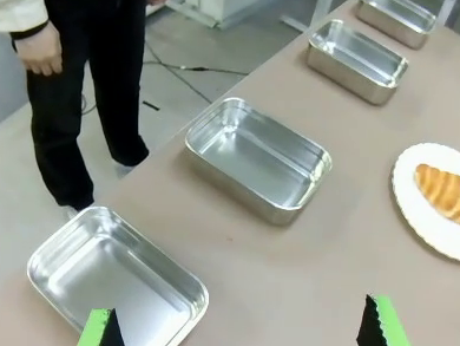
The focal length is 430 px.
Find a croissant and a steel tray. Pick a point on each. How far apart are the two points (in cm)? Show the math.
Croissant: at (446, 189), depth ~ 59.1 cm
Steel tray: at (264, 164), depth ~ 61.1 cm
Difference in the image plane ~ 28.8 cm
Depth difference = 61.1 - 59.1 = 2.0 cm
Straight-line distance = sqrt(difference in the image plane**2 + depth difference**2) = sqrt(28.8**2 + 2.0**2) = 28.9 cm
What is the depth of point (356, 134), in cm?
67.7
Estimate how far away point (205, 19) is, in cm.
226.5
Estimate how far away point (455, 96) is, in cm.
77.7
